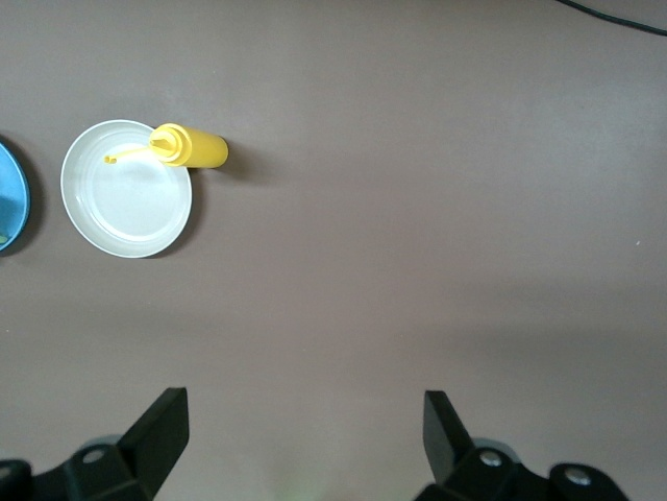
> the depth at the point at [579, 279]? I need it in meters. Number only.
0.583
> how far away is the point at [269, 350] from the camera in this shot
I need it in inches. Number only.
25.2
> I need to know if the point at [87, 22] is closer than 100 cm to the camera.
yes
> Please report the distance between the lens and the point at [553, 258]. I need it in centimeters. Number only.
58.1
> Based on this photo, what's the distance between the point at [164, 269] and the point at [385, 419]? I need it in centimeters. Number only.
42.3
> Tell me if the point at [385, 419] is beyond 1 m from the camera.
no
